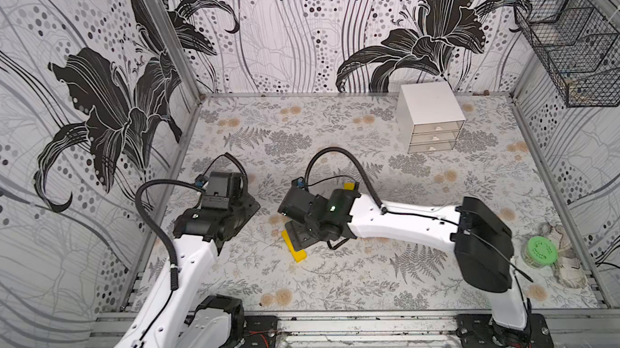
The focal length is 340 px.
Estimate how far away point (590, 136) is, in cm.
91.7
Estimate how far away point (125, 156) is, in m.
0.873
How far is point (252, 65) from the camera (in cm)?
118.1
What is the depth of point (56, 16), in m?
0.652
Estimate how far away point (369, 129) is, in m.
1.137
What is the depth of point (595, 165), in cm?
90.4
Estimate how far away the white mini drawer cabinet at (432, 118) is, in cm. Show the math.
Actual size ≈ 21.7 cm
Endpoints: (430, 84), (433, 152)
Size in the image = √((433 - 430)² + (152 - 84)²) = 68 px
Distance = focal length × actual size / size in the image = 340 × 21.7 / 68 = 108.5 cm
